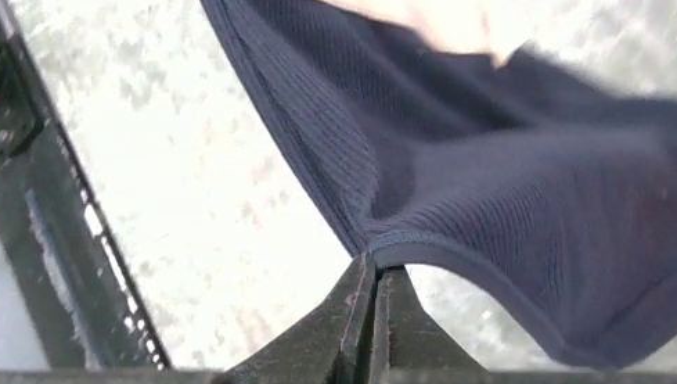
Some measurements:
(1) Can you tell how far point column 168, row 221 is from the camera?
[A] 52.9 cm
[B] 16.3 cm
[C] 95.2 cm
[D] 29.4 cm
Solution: [A] 52.9 cm
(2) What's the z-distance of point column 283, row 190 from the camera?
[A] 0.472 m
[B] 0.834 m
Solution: [A] 0.472 m
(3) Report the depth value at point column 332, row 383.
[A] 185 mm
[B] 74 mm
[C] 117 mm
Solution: [B] 74 mm
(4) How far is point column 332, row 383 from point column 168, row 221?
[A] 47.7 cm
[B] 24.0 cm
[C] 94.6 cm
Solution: [A] 47.7 cm
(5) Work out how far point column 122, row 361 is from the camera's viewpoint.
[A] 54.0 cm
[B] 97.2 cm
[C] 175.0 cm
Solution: [A] 54.0 cm
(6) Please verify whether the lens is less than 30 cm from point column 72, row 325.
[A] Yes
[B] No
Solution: [B] No
